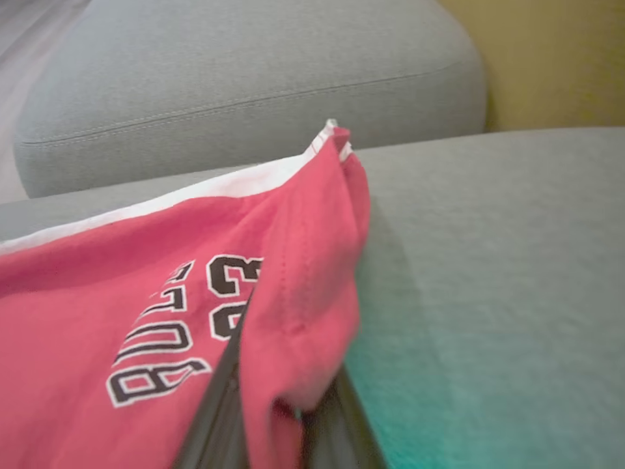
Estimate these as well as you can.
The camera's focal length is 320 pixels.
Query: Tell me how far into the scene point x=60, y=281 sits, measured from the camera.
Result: 0.14 m.
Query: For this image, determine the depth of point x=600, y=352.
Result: 0.12 m.
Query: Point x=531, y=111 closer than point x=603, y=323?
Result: No.
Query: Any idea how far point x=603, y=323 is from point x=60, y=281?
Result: 0.24 m.
